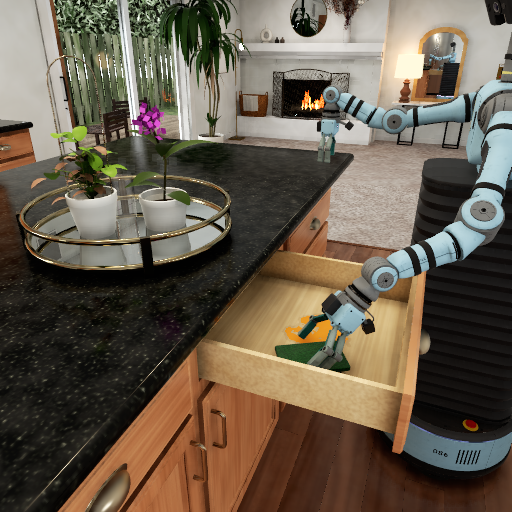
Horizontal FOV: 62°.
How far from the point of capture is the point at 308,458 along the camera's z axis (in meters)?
1.588

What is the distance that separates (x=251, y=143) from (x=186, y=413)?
640.4cm

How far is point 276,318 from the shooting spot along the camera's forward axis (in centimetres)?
110.9

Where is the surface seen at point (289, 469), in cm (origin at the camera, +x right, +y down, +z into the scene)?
(12.1, 77.0, 154.7)

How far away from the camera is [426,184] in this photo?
4.019 feet

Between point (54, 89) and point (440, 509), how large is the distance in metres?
4.114

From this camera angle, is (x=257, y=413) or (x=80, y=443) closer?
(x=80, y=443)

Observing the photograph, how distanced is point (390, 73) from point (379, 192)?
10.404ft

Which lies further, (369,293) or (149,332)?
(369,293)

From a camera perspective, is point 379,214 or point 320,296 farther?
point 379,214

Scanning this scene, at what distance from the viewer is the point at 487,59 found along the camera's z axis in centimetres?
616.4

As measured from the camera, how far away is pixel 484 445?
1.392 m

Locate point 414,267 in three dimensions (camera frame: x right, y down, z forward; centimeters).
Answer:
(32.6, 2.4, 88.1)

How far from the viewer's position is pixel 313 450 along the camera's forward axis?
5.315ft

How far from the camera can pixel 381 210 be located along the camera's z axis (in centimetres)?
402.7

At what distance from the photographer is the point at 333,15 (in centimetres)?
644.6

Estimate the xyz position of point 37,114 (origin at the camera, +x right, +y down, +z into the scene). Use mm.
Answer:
(-1894, -1227, 3718)

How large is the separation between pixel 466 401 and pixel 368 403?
836 millimetres

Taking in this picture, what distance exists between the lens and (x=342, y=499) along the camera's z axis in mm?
1444

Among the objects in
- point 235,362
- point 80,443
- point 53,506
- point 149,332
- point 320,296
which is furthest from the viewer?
point 320,296

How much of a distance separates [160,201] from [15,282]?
368 millimetres

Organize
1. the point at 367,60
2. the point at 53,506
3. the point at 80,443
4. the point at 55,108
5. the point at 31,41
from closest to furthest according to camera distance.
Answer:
the point at 53,506 < the point at 80,443 < the point at 31,41 < the point at 55,108 < the point at 367,60

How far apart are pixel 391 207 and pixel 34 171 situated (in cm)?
322.5
